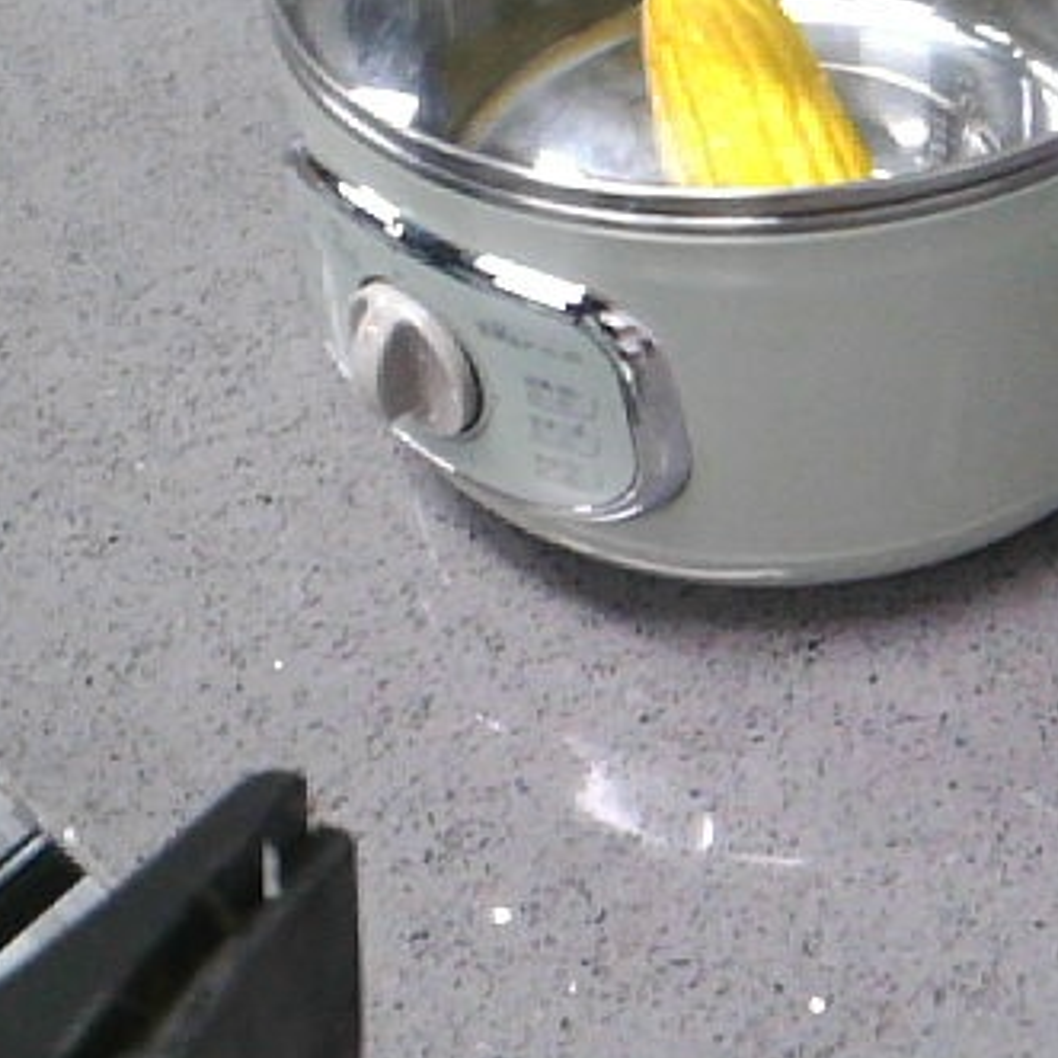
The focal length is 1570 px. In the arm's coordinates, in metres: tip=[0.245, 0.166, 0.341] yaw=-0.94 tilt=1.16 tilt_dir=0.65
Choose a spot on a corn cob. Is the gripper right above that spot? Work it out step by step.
Corn cob: pixel (739, 71)
Where the gripper would land: below the picture
Offset right in the picture ≈ -0.005 m
Offset up in the picture ≈ 0.306 m
Picture right, in the arm's axes = (cos(yaw), sin(yaw)) = (cos(-0.94), sin(-0.94)) = (0.590, -0.808)
Picture up, in the arm's axes = (-sin(yaw), cos(yaw)) = (0.808, 0.590)
Move = offset right × picture right + offset up × picture up = -0.005 × (0.590, -0.808) + 0.306 × (0.808, 0.590) = (0.244, 0.185) m
Target = tip + move = (0.245, 0.166) + (0.244, 0.185) = (0.489, 0.351) m
Length of the move = √(0.244² + 0.185²) = 0.306 m
Lined up (within 0.02 m)? 0.306 ≥ 0.02, so no
